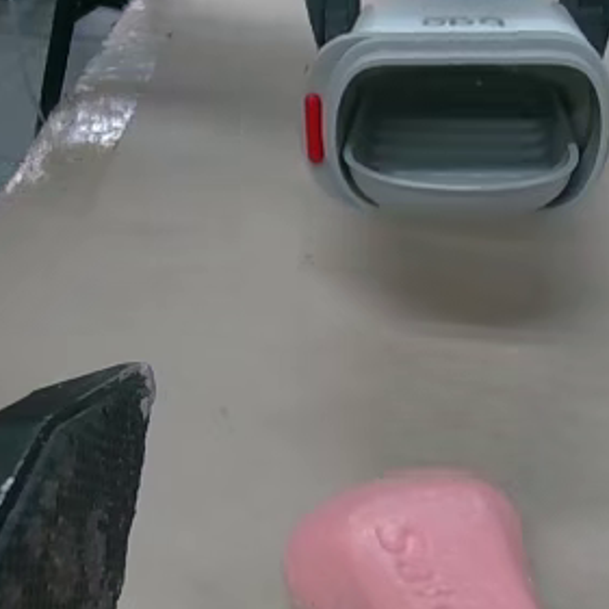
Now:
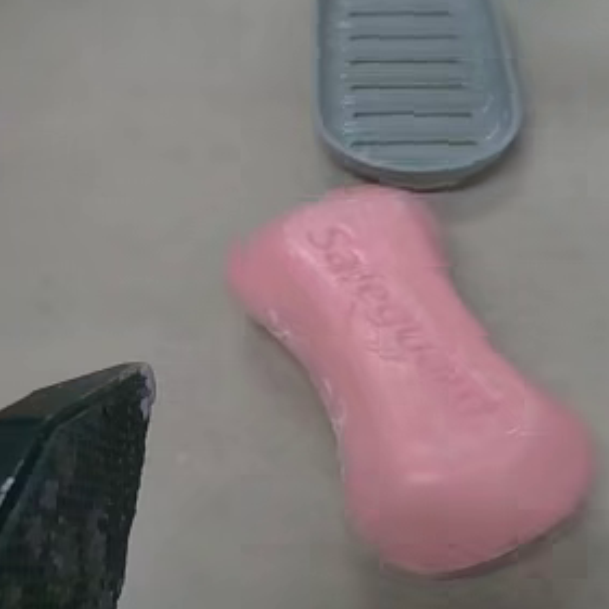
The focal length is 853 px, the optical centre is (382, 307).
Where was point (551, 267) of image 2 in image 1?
out of view
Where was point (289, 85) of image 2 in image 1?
[358, 338]
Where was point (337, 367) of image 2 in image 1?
out of view
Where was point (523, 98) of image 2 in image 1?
[604, 371]
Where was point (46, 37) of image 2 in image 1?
[114, 266]
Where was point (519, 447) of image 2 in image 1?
out of view
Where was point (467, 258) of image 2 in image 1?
[545, 558]
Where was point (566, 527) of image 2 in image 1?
out of view
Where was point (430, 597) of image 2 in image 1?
out of view
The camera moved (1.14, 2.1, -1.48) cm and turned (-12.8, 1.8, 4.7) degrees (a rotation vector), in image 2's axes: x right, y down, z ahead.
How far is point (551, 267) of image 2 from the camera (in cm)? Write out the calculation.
In image 1: out of view, so can't triangulate
Estimated depth ≈ 20.5 cm
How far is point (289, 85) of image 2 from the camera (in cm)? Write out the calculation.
In image 1: (358, 338)
Lens distortion: small
With the camera's turn undone = (358, 338) rotated by (12.8, -1.8, -4.7) degrees = (325, 149)
Parallax in y = 149 - 85 = 64 px
Pixels from centre = 149 - 307 = -158 px
Depth = (focal length × move down - pixels from centre × move ahead) / parallax = (853 × 2.1 - (-158) × (-1.48)) / 64 = (1791.3 - 233.84) / 64 = 1557.46 / 64 = 24.3 cm
